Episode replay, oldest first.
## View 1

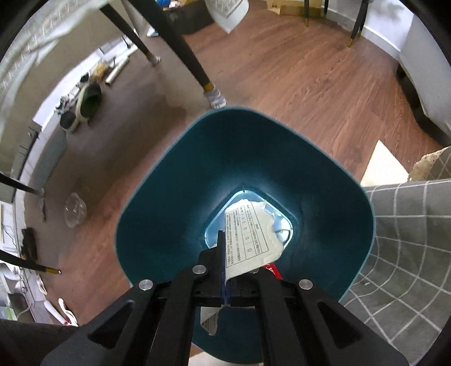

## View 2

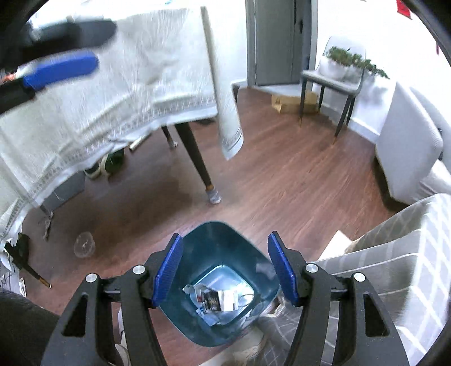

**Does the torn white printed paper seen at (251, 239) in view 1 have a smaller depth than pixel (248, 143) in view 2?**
yes

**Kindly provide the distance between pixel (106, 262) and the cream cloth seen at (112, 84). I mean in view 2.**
about 0.697 m

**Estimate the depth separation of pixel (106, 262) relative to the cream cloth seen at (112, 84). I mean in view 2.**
about 0.350 m

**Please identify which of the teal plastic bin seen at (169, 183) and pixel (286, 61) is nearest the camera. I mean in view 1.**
the teal plastic bin seen at (169, 183)

